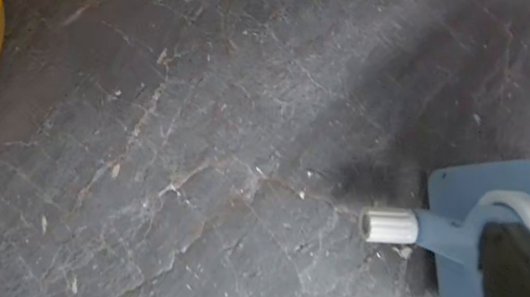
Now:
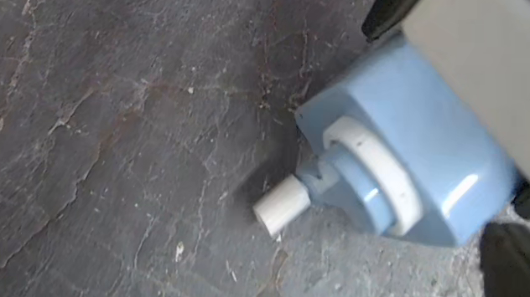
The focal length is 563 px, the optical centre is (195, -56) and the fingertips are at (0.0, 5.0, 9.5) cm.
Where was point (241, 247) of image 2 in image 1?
out of view
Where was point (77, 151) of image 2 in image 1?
[182, 221]
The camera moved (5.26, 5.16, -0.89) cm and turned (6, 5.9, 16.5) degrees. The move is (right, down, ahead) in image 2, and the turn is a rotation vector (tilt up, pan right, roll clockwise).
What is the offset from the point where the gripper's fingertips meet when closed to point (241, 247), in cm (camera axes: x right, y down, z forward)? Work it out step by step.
Match in image 1: out of view, so can't triangulate
Depth by eye ≈ 21.6 cm
Right of the camera ≈ 1.7 cm
Down from the camera ≈ 10.9 cm
From the fingertips = (right, down, depth) - fingertips = (1.7, 10.9, 21.6) - (0.0, 5.0, 9.5) = (1.7, 5.9, 12.1) cm
Is that point where the fingertips would close? no
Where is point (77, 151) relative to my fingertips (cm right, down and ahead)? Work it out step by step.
Match in image 1: (182, 221)
Lens distortion: small
With the camera's turn undone = (182, 221) rotated by (-6, -5.9, -16.5) degrees = (215, 298)
Shift in y = 298 - 151 = 147 px
Pixels from centre = 298 - (-56) = 354 px
Depth = (focal length * move down - pixels from centre * move ahead) / shift = (563 * 5.16 - 354 * (-0.89)) / 147 = (2905.08 - (-315.06)) / 147 = 3220.14 / 147 = 21.9 cm
Right of the camera ≈ -4.6 cm
Down from the camera ≈ 7.6 cm
From the fingertips = (right, down, depth) - fingertips = (-4.6, 7.6, 21.9) - (0.0, 5.0, 9.5) = (-4.6, 2.6, 12.4) cm
Is that point where the fingertips would close? no
